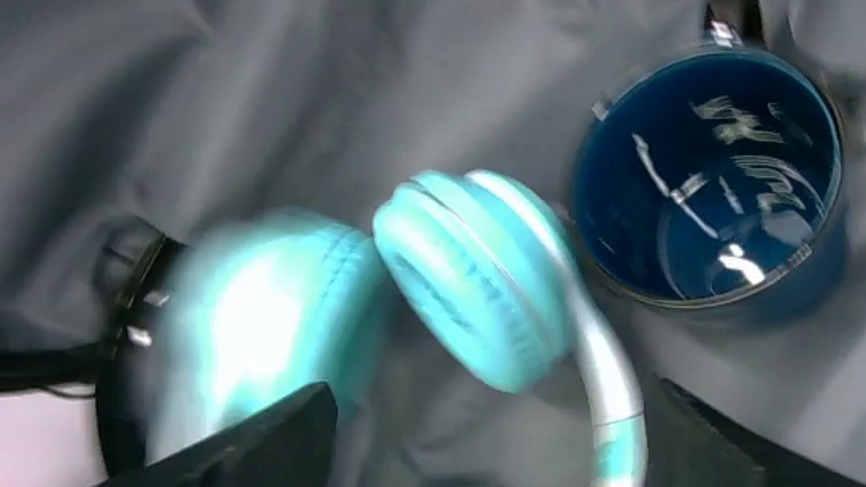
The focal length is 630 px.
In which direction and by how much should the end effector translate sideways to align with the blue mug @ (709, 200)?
8.6 cm right
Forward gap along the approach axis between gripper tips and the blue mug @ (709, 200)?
around 11.5 cm
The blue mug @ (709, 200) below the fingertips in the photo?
no
